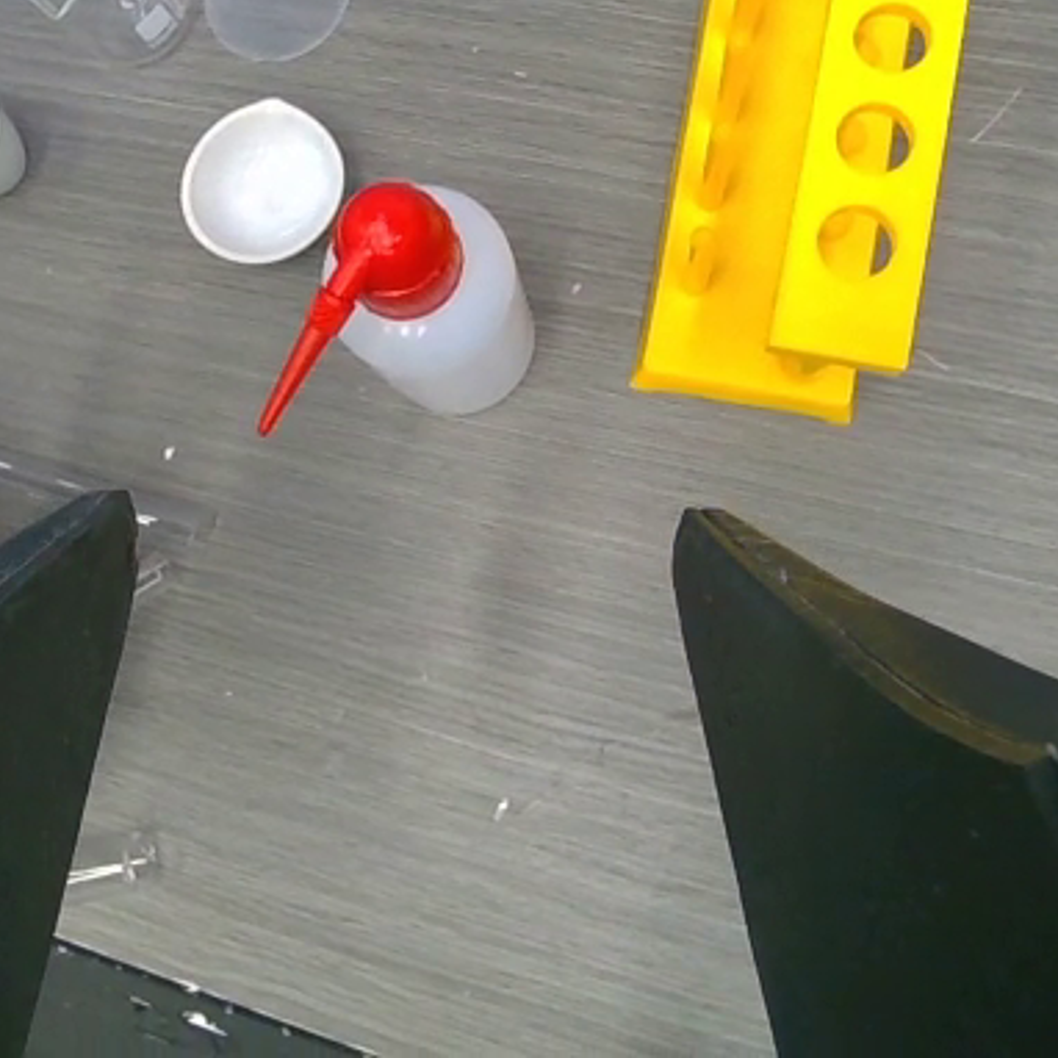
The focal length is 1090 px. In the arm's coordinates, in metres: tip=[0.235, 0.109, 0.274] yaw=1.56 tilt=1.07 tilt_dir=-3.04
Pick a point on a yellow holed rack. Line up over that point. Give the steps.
Yellow holed rack: at (859, 62)
Going straight down, the gripper lands at: (545, 571)
Gap right in the picture: about 0.101 m
Gap up in the picture: about 0.146 m
Picture right, in the arm's axes = (cos(yaw), sin(yaw)) = (cos(1.56), sin(1.56)) = (0.011, 1.000)
Picture up, in the arm's axes = (-sin(yaw), cos(yaw)) = (-1.000, 0.011)
Move = gap right * picture right + gap up * picture up = 0.101 * (0.011, 1.000) + 0.146 * (-1.000, 0.011) = (-0.145, 0.103) m
New position = tip + move = (0.235, 0.109) + (-0.145, 0.103) = (0.090, 0.212) m
Distance to move = sqrt((-0.145)^2 + 0.103^2) = 0.178 m
Lined up to begin with (within 0.02 m)? 0.178 >= 0.02, so no
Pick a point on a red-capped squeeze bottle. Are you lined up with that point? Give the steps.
Red-capped squeeze bottle: at (430, 297)
Going straight down, the gripper lands at: (545, 571)
Gap right in the picture: about -0.021 m
Gap up in the picture: about 0.071 m
Picture right, in the arm's axes = (cos(yaw), sin(yaw)) = (cos(1.56), sin(1.56)) = (0.011, 1.000)
Picture up, in the arm's axes = (-sin(yaw), cos(yaw)) = (-1.000, 0.011)
Move = gap right * picture right + gap up * picture up = -0.021 * (0.011, 1.000) + 0.071 * (-1.000, 0.011) = (-0.071, -0.020) m
New position = tip + move = (0.235, 0.109) + (-0.071, -0.020) = (0.164, 0.089) m
Distance to move = sqrt((-0.071)^2 + (-0.020)^2) = 0.074 m
Lined up (within 0.02 m)? 0.074 >= 0.02, so no
